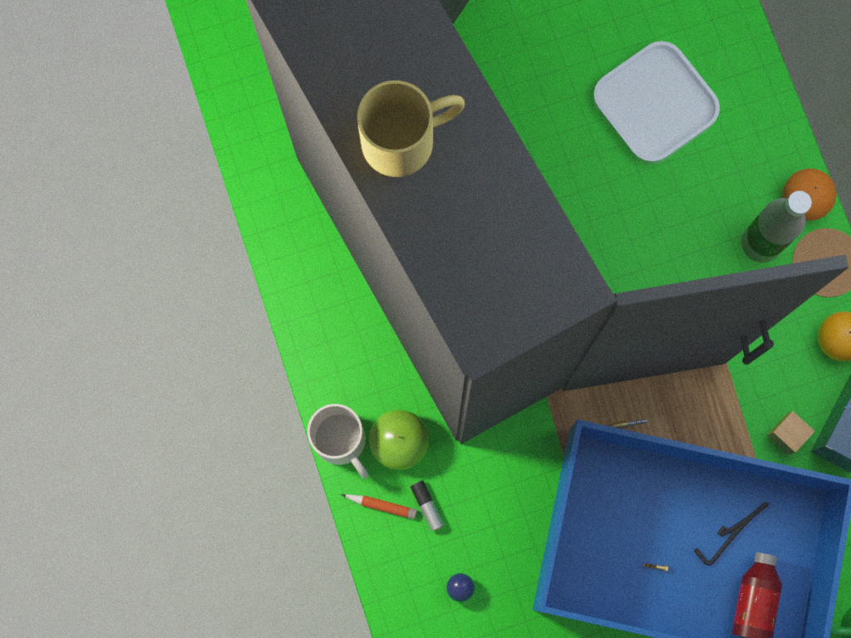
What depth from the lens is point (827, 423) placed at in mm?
2108

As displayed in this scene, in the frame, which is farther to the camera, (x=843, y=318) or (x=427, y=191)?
(x=843, y=318)

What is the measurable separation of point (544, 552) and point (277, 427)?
0.957 meters

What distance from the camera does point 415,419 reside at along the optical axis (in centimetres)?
206.7

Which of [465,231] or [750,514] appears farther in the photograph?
[750,514]

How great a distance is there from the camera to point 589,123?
220.6 centimetres

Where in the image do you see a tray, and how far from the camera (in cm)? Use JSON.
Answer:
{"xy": [656, 103], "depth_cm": 220.8}

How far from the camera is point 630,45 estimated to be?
2228 millimetres

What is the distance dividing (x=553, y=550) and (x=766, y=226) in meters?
0.527

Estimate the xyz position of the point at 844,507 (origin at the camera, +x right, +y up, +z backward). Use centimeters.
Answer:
(56.0, -25.2, -198.8)

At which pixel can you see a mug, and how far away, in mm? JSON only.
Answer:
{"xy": [337, 436], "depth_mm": 2122}

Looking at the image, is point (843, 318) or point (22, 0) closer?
point (843, 318)

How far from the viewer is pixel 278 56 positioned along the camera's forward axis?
158.1 centimetres

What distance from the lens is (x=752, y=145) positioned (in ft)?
7.213

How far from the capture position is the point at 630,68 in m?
2.218

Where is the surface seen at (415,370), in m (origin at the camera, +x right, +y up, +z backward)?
(-0.015, -0.075, -2.142)

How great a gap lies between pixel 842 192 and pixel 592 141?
2.153ft

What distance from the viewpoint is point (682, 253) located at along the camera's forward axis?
7.120 feet

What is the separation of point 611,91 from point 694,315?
66.9 centimetres
